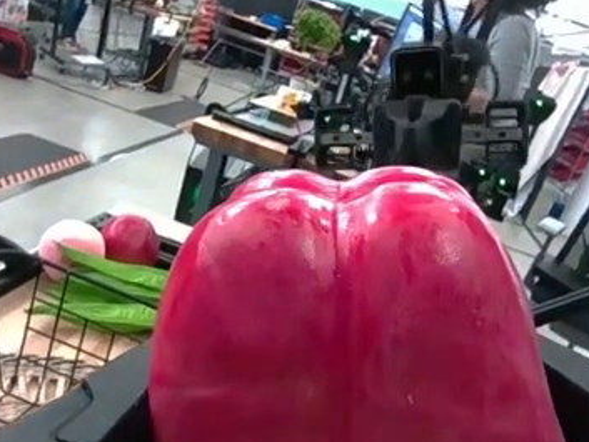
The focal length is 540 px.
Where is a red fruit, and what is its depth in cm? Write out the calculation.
Location: (356, 421)
Edge pixels: (154, 356), (539, 356)
Size in the image = 539 - 154 = 385 px
Real size: about 5.4 cm
Depth = focal length * real size / size in the image = 540 * 5.4 / 385 = 7.6 cm
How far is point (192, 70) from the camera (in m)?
5.808
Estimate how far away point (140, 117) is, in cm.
482.7
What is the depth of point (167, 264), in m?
0.772
